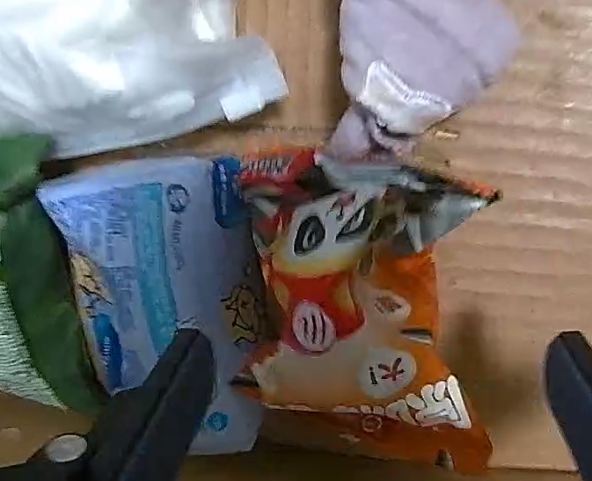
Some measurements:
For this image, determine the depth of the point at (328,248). 5.0 in
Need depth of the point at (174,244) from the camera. 5.8 in
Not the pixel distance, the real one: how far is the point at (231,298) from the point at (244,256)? 0.5 in
